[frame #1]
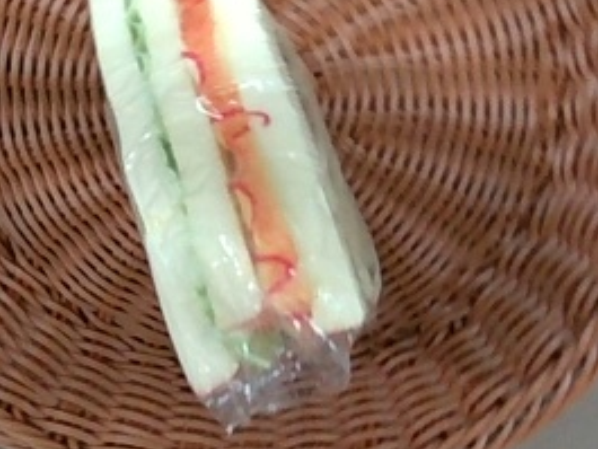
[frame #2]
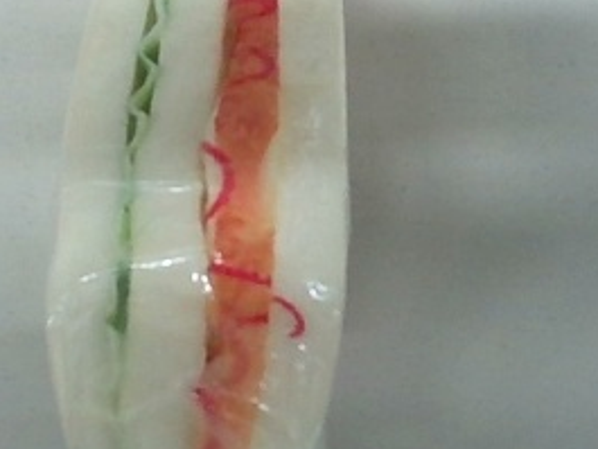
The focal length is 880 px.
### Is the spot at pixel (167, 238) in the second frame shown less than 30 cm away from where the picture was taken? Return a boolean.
True

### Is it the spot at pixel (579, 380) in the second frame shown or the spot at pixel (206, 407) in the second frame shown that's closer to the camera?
The spot at pixel (206, 407) in the second frame shown.

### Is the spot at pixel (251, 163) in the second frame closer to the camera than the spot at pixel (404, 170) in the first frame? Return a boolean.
True

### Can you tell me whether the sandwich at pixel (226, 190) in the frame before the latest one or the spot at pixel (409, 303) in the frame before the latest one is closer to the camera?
The sandwich at pixel (226, 190) in the frame before the latest one.

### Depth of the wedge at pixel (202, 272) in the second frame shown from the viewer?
Roughly 13.6 cm.

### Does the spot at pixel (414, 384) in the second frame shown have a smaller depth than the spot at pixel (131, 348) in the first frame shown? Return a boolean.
True

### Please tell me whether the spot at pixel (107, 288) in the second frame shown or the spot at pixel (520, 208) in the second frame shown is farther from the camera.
The spot at pixel (520, 208) in the second frame shown.

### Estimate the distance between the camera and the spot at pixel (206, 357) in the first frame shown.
Roughly 21.1 cm.

